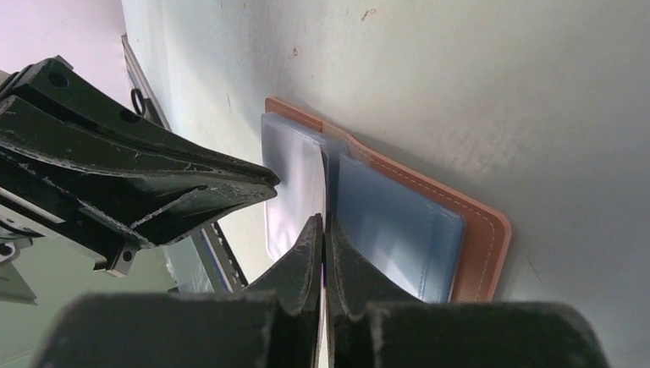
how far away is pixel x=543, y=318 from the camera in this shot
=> Roughly 3.2cm.
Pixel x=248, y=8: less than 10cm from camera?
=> No.
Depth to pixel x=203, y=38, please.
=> Its depth is about 30.1cm.
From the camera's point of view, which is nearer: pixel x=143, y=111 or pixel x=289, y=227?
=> That would be pixel x=289, y=227.
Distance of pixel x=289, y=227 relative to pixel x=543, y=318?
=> They're about 17.9cm apart.
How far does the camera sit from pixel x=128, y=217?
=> The camera is 19.2cm from pixel x=128, y=217.
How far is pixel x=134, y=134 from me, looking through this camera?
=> It's 17.9cm away.
